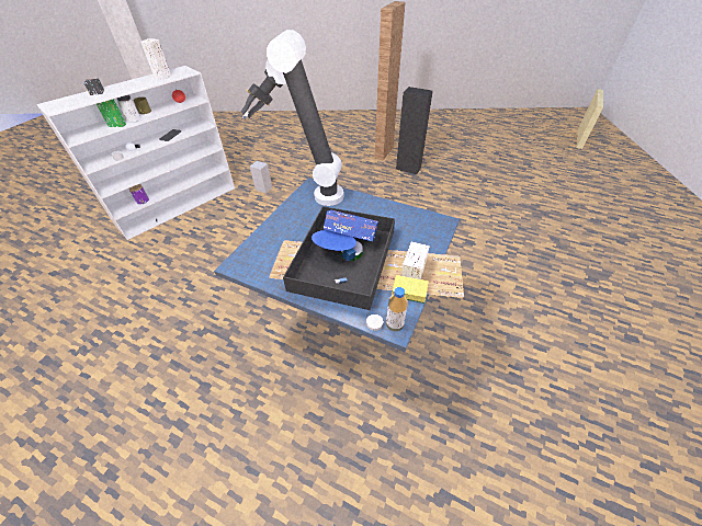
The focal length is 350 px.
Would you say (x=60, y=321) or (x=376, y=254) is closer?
(x=376, y=254)

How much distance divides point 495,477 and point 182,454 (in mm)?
1316

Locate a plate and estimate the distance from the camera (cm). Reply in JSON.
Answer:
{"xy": [333, 240], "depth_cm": 130.1}

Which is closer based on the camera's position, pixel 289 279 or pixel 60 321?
pixel 289 279

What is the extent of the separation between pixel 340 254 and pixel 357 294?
26.3 centimetres

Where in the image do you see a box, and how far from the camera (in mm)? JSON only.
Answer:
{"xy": [415, 261], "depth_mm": 1196}

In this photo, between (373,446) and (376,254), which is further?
(373,446)

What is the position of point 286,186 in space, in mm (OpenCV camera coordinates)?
(-529, -628, 2878)

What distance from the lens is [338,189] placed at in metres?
1.57

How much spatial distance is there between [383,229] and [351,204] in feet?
0.74

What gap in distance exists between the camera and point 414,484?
1413 mm

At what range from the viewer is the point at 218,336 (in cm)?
190.0

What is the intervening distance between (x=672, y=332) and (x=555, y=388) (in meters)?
0.82

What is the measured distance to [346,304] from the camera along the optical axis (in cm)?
116.6

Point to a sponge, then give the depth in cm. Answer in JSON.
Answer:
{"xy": [412, 288], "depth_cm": 116.8}

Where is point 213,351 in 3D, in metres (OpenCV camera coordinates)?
(-0.725, 0.465, 1.840)

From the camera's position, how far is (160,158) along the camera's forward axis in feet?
8.28

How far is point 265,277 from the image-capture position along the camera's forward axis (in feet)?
4.13

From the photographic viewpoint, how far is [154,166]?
2453 mm

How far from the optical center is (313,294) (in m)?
1.18
